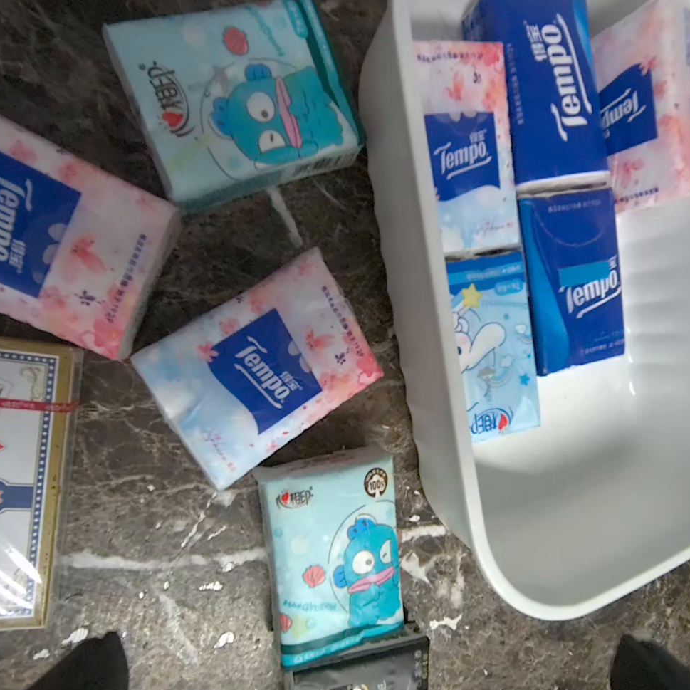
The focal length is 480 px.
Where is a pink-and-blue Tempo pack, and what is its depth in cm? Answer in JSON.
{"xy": [255, 369], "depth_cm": 16.7}
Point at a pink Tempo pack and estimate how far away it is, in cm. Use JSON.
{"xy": [3, 213], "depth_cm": 13.7}
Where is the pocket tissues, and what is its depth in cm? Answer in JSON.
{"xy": [528, 87], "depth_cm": 19.7}
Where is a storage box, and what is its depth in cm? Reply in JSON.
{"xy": [633, 495], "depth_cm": 25.0}
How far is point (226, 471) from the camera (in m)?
0.167
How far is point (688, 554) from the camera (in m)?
0.208
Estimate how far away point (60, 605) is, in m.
0.176
